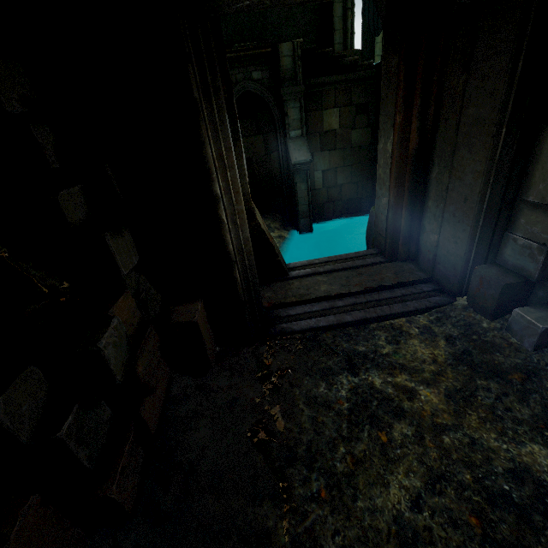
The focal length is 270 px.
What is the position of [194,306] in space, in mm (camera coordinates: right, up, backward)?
(-772, -321, -2672)

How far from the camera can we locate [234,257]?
8.87ft

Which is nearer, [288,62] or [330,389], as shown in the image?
[330,389]

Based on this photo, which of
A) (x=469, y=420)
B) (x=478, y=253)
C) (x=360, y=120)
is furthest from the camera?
(x=360, y=120)

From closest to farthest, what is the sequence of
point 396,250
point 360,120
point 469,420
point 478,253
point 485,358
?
1. point 469,420
2. point 485,358
3. point 478,253
4. point 396,250
5. point 360,120

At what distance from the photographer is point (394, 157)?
12.6ft

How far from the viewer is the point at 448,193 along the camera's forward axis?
3.29 m

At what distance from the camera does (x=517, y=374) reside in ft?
8.15

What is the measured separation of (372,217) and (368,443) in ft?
15.6

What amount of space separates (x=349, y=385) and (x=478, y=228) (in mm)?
2232

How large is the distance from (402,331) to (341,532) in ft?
6.87

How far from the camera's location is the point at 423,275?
4004 millimetres

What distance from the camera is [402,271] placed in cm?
415

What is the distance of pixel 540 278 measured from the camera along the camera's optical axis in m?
2.64

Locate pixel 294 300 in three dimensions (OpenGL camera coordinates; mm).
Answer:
(285, -382, -3879)

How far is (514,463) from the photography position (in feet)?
6.43

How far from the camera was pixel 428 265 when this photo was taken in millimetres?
3996

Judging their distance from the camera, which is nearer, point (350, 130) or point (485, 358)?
point (485, 358)

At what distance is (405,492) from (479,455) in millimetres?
650

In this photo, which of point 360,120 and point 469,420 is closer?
point 469,420

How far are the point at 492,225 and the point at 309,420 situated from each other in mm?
2758

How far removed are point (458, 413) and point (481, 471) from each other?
17.3 inches

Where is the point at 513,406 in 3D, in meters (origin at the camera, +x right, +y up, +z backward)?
(2.01, -1.11, -2.30)
